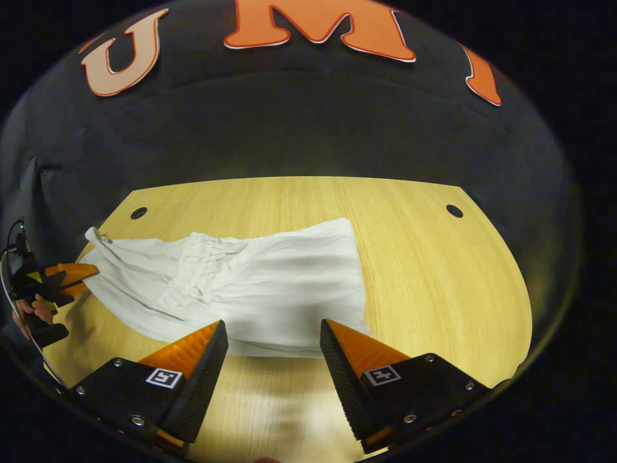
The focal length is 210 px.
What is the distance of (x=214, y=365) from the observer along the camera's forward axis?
9.0cm

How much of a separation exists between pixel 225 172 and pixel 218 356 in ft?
1.68

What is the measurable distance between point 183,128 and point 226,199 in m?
0.24

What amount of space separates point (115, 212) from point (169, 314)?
0.49 metres

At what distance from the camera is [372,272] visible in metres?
0.34

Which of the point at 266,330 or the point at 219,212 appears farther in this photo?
the point at 219,212

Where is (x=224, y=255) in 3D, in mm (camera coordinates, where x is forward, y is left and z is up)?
(324, 140, -46)

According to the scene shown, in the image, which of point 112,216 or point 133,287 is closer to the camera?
point 133,287

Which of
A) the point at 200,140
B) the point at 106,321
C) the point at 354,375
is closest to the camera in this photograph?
the point at 354,375

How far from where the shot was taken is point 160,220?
40.2cm

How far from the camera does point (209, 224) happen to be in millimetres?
399

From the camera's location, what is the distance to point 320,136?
430 mm

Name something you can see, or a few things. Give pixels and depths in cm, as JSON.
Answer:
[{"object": "table", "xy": [435, 270], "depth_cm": 34.2}]

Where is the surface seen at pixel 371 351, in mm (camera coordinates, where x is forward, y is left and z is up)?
(98, -41, -78)

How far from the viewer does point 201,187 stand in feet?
1.70

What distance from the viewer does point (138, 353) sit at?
6.69 inches

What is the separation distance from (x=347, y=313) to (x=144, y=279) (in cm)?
33.6

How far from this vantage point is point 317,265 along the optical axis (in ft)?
0.99
